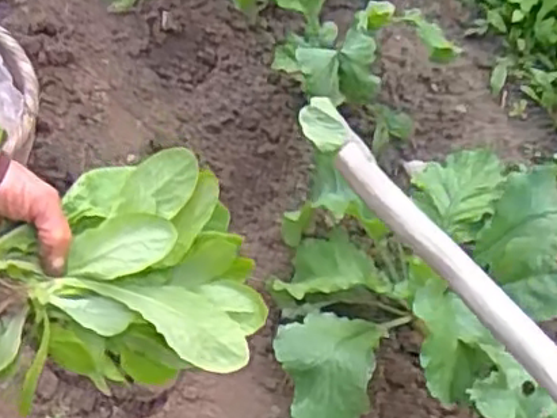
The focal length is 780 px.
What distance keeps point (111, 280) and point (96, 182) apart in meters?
0.085

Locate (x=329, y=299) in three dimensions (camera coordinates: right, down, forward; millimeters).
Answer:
(68, 118, 1028)

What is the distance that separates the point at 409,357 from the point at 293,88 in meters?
0.494

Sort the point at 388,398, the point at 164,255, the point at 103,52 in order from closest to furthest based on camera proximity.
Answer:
the point at 164,255
the point at 388,398
the point at 103,52

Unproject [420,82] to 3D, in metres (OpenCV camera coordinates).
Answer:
(0.232, -0.206, 1.294)

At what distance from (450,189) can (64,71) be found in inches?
26.13

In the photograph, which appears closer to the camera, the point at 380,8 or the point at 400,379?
the point at 400,379

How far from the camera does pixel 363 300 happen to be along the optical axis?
104.7cm

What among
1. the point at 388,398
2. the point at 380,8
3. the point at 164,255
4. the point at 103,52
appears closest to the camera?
the point at 164,255

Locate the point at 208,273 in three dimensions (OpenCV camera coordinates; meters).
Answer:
(-0.049, 0.045, 0.544)

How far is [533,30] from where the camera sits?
125.9 centimetres

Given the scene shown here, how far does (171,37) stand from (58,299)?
928mm

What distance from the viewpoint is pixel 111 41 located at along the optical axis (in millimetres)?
1360

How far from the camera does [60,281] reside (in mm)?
509

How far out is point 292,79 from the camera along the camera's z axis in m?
1.321

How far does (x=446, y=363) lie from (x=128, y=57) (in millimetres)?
781

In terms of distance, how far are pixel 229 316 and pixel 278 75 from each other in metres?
0.807

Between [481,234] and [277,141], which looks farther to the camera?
[277,141]

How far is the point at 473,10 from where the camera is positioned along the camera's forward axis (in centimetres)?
132.9

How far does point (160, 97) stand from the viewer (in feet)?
4.273

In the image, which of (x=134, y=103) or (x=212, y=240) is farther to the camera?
(x=134, y=103)

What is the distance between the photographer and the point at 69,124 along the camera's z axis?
1.276 meters

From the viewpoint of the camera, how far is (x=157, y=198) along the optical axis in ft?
1.705
